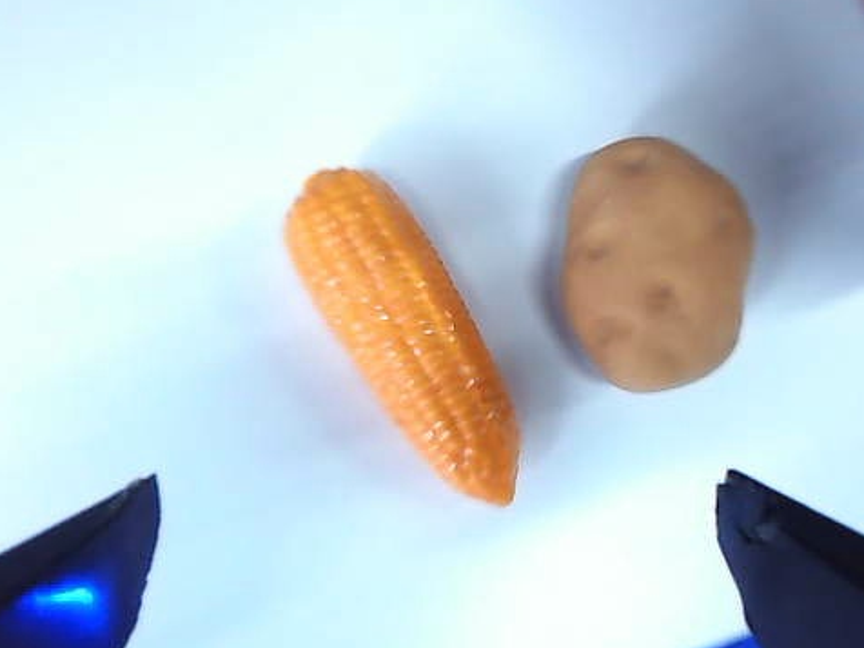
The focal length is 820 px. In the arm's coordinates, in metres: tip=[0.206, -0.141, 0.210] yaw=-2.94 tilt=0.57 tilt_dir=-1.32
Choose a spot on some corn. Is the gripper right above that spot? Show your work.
Corn: at (374, 274)
Spot straight below the gripper: (459, 508)
Error right in the image ≈ -0.027 m
Error up in the image ≈ 0.077 m
Image right, in the arm's axes = (cos(yaw), sin(yaw)) = (cos(-2.94), sin(-2.94)) = (-0.980, -0.200)
Image up, in the arm's axes = (-sin(yaw), cos(yaw)) = (0.200, -0.980)
Move = error right × image right + error up × image up = -0.027 × (-0.980, -0.200) + 0.077 × (0.200, -0.980) = (0.042, -0.070) m
Goal = tip + move = (0.206, -0.141) + (0.042, -0.070) = (0.248, -0.211) m
Distance to move = √(0.042² + (-0.070)²) = 0.082 m
Lined up (within 0.02 m)? 0.082 ≥ 0.02, so no
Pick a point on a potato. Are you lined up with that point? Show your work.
Potato: at (659, 235)
Spot straight below the gripper: (459, 508)
Error right in the image ≈ 0.068 m
Error up in the image ≈ 0.086 m
Image right, in the arm's axes = (cos(yaw), sin(yaw)) = (cos(-2.94), sin(-2.94)) = (-0.980, -0.200)
Image up, in the arm's axes = (-sin(yaw), cos(yaw)) = (0.200, -0.980)
Move = error right × image right + error up × image up = 0.068 × (-0.980, -0.200) + 0.086 × (0.200, -0.980) = (-0.049, -0.098) m
Goal = tip + move = (0.206, -0.141) + (-0.049, -0.098) = (0.157, -0.239) m
Distance to move = √((-0.049)² + (-0.098)²) = 0.110 m
Lined up (within 0.02 m)? 0.110 ≥ 0.02, so no
